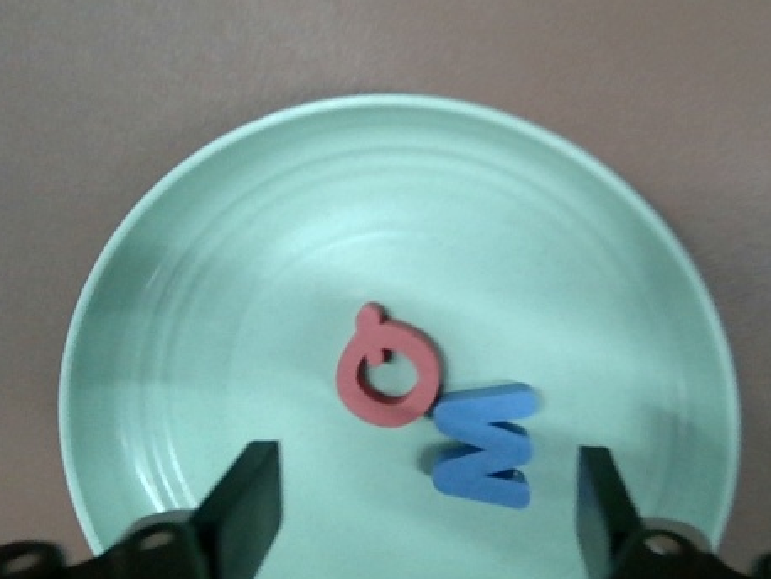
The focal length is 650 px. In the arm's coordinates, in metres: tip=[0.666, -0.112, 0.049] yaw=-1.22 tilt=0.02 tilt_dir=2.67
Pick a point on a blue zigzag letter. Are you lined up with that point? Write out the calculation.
Blue zigzag letter: at (477, 470)
Where the gripper would land: (439, 425)
Offset right in the image ≈ 0.011 m
Offset up in the image ≈ -0.016 m
Image right, in the arm's axes = (cos(yaw), sin(yaw)) = (cos(-1.22), sin(-1.22)) = (0.344, -0.939)
Image up, in the arm's axes = (-sin(yaw), cos(yaw)) = (0.939, 0.344)
Move = offset right × image right + offset up × image up = 0.011 × (0.344, -0.939) + (-0.016) × (0.939, 0.344) = (-0.011, -0.016) m
New position = tip + move = (0.666, -0.112) + (-0.011, -0.016) = (0.655, -0.128) m
Length of the move = √((-0.011)² + (-0.016)²) = 0.019 m
Lined up (within 0.02 m)? 0.019 < 0.02, so yes
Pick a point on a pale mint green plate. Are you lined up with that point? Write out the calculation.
Pale mint green plate: at (455, 214)
Where the gripper would land: (439, 425)
Offset right in the image ≈ 0.006 m
Offset up in the image ≈ 0.066 m
Image right, in the arm's axes = (cos(yaw), sin(yaw)) = (cos(-1.22), sin(-1.22)) = (0.344, -0.939)
Image up, in the arm's axes = (-sin(yaw), cos(yaw)) = (0.939, 0.344)
Move = offset right × image right + offset up × image up = 0.006 × (0.344, -0.939) + 0.066 × (0.939, 0.344) = (0.064, 0.017) m
New position = tip + move = (0.666, -0.112) + (0.064, 0.017) = (0.730, -0.095) m
Length of the move = √(0.064² + 0.017²) = 0.066 m
Lined up (within 0.02 m)? 0.066 ≥ 0.02, so no
